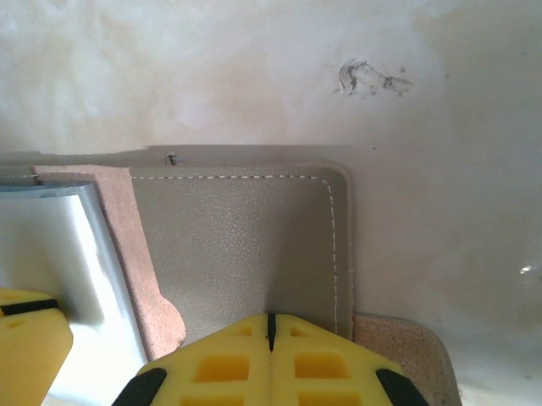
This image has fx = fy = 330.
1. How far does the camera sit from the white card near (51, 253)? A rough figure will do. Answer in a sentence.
The depth is 12 cm.
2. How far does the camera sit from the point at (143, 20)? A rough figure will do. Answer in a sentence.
The depth is 8 cm.
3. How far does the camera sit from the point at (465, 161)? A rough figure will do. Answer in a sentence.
The depth is 7 cm.
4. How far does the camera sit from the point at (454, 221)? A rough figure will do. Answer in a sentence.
The depth is 7 cm.
